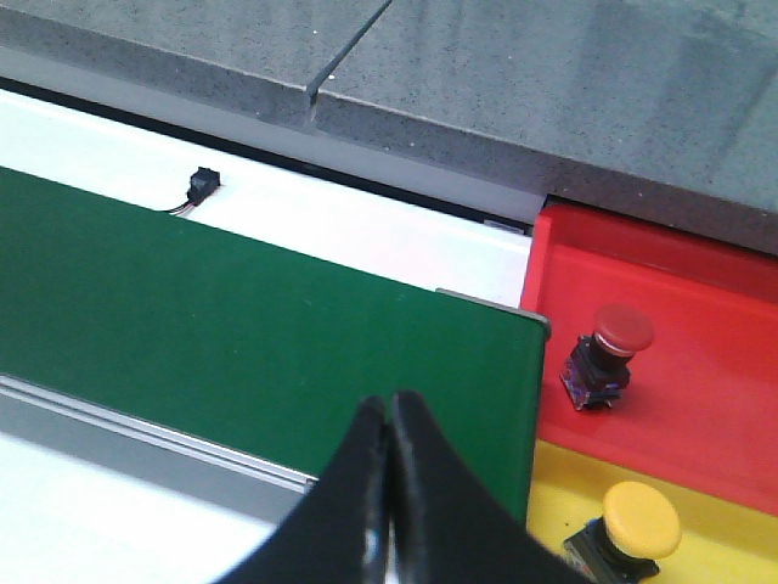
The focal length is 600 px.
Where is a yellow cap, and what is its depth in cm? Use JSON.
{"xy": [641, 520], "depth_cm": 29.6}
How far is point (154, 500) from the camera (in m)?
0.353
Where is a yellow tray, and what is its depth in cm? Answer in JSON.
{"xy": [731, 540], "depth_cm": 36.8}
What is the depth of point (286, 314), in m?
0.372
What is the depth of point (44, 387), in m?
0.317
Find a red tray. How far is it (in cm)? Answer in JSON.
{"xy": [693, 422], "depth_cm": 43.1}
